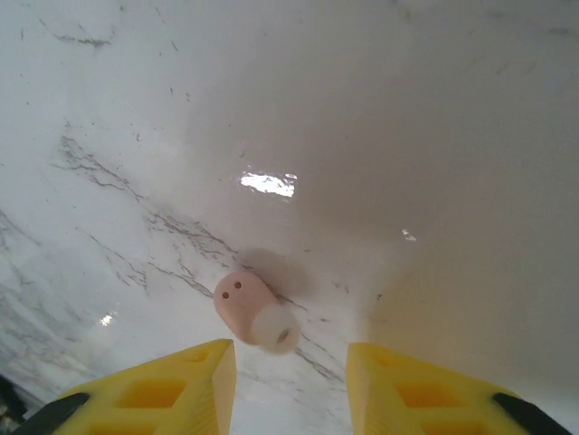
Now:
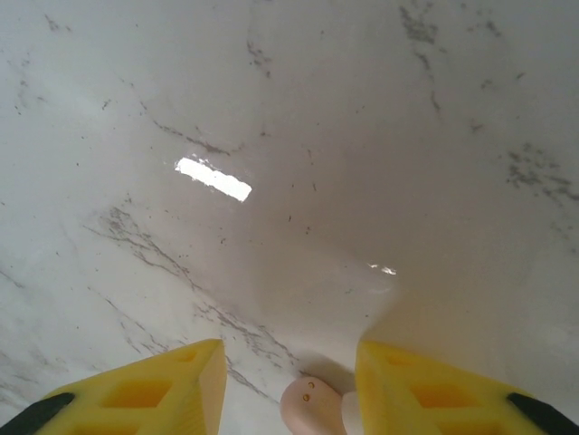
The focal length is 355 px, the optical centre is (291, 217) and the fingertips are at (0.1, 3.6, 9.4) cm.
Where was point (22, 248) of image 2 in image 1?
[27, 204]
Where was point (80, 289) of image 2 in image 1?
[72, 231]
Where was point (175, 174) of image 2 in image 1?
[84, 81]
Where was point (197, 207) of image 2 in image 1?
[110, 108]
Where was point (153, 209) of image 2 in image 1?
[85, 126]
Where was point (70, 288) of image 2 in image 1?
[66, 233]
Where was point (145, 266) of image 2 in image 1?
[100, 189]
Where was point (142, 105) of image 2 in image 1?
[41, 22]
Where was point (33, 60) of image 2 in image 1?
out of view
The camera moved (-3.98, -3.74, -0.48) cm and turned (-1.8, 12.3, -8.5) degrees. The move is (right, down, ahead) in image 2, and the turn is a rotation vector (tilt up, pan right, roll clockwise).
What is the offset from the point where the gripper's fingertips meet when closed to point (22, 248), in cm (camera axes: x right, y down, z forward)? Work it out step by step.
Same point in image 1: (27, 204)
Lens distortion: small
Corrected for the turn = (27, 204) rotated by (1.8, -12.3, 8.5) degrees = (-110, 135)
Disparity in x = -110 - 22 = -132 px
Pixels from centre = -110 - 291 = -401 px
Depth = (focal length × move right - pixels from centre × move ahead) / disparity = (355 × (-3.98) - (-401) × (-0.48)) / (-132) = (-1412.9 - 192.48) / (-132) = -1605.38 / (-132) = 12.2 cm
Right of the camera = (x - centre x) × depth / focal length = (22 - 291) × 12.2 / 355 = -9.2 cm
Down from the camera = (y - centre y) × depth / focal length = (248 - 217) × 12.2 / 355 = 1.1 cm
From the fingertips = (right, down, depth) - fingertips = (-9.2, 1.1, 12.2) - (0.1, 3.6, 9.4) = (-9.3, -2.5, 2.8) cm
Is that point where the fingertips would close? no
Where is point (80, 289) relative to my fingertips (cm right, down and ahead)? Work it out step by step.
Same point in image 1: (72, 231)
Lens distortion: small
Corrected for the turn = (72, 231) rotated by (1.8, -12.3, 8.5) degrees = (-50, 177)
Disparity in x = -50 - 80 = -130 px
Pixels from centre = -50 - 291 = -341 px
Depth = (focal length × move right - pixels from centre × move ahead) / disparity = (355 × (-3.98) - (-341) × (-0.48)) / (-130) = (-1412.9 - 163.68) / (-130) = -1576.58 / (-130) = 12.1 cm
Right of the camera = (x - centre x) × depth / focal length = (80 - 291) × 12.1 / 355 = -7.2 cm
Down from the camera = (y - centre y) × depth / focal length = (289 - 217) × 12.1 / 355 = 2.5 cm
From the fingertips = (right, down, depth) - fingertips = (-7.2, 2.5, 12.1) - (0.1, 3.6, 9.4) = (-7.3, -1.1, 2.7) cm
Is that point where the fingertips would close? no
